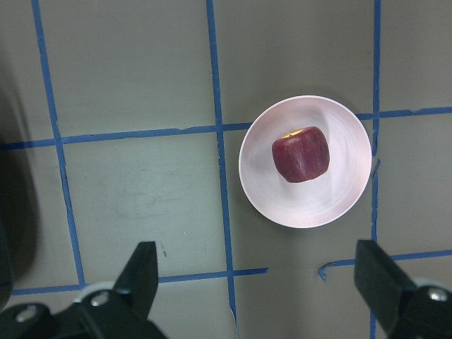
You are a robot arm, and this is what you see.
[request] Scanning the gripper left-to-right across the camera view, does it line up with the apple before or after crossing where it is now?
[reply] After
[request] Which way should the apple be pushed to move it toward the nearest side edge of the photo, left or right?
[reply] Right
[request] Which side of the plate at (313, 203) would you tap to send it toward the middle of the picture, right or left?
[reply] Right
